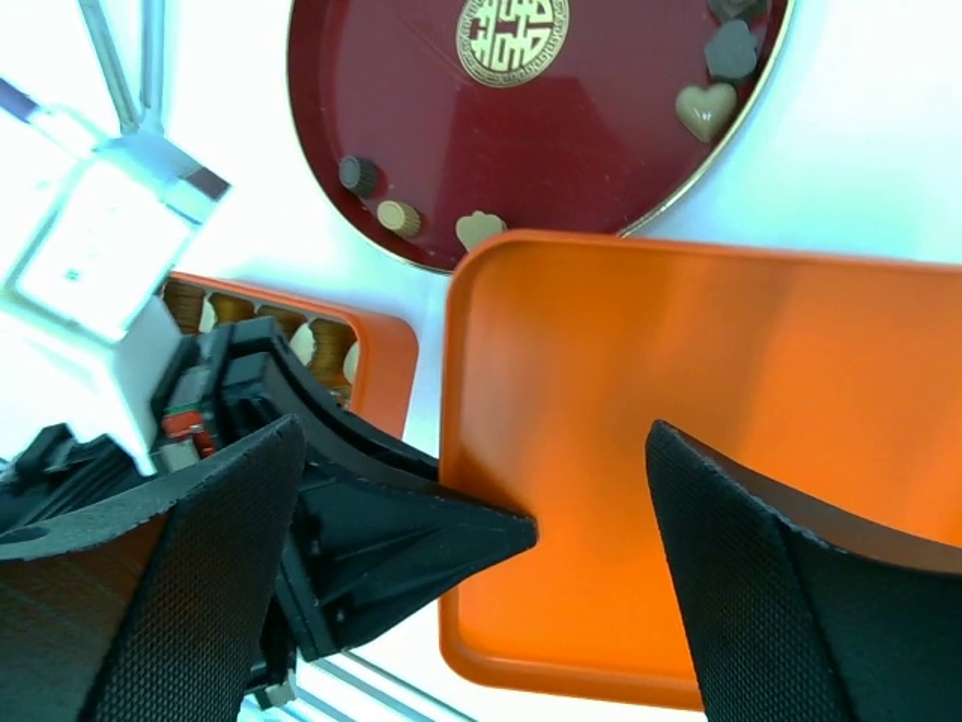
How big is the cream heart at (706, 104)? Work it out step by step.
Physical size ≈ 2.7 cm
Edge pixels: (689, 87), (726, 124)
Apparent size = √((726 − 689)² + (124 − 87)²) = 52 px
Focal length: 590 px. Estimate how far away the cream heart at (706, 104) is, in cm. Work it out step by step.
Distance = focal length × physical size / apparent size = 590 × 2.7 / 52 = 30.6 cm
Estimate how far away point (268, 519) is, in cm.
12.4
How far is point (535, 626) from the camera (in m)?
0.235
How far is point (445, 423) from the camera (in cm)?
19.9
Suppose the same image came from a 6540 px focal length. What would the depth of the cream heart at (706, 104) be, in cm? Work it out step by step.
Distance = focal length × physical size / apparent size = 6540 × 2.7 / 52 = 339.6 cm
